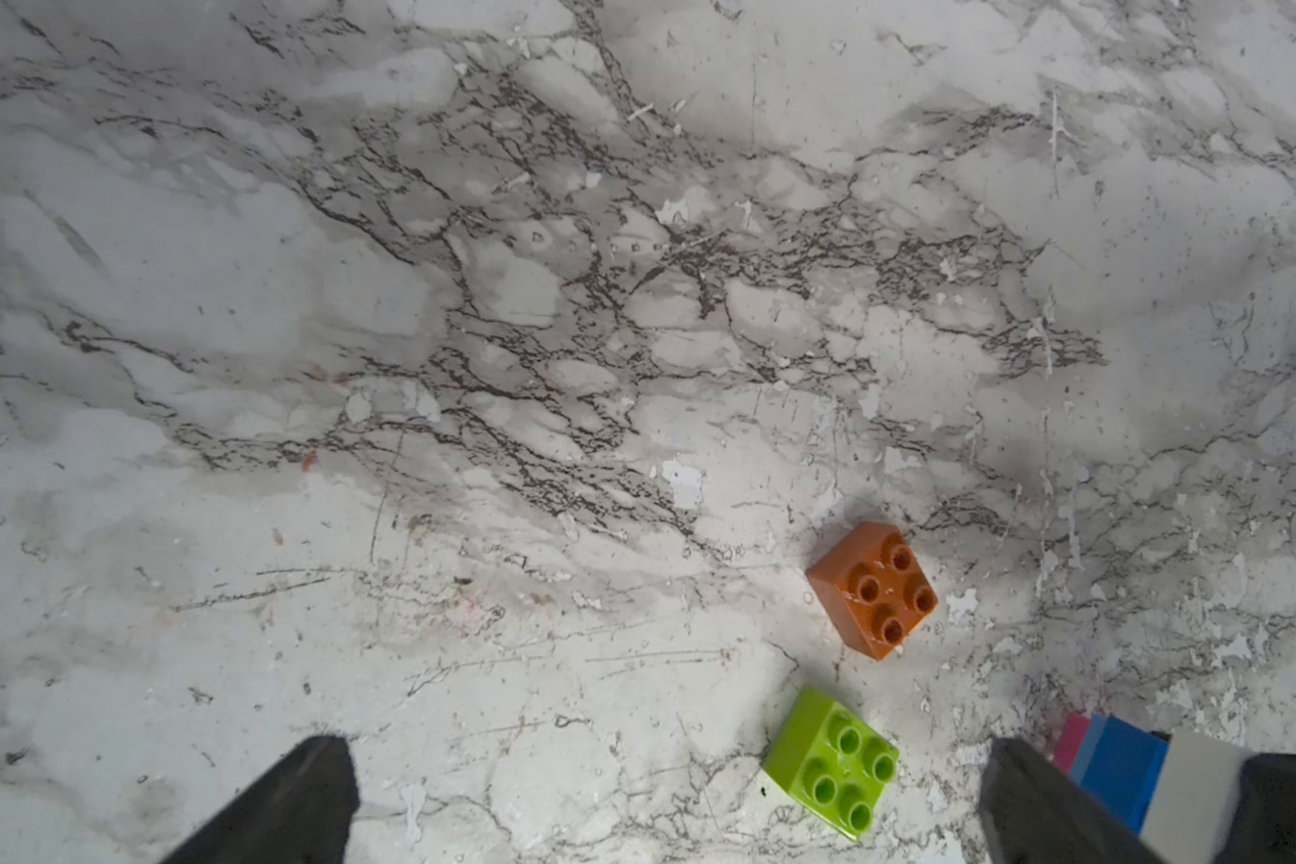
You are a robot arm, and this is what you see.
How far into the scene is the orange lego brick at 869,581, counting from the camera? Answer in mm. About 219 millimetres from the camera.
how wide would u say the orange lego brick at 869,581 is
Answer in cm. Around 3.5 centimetres across.
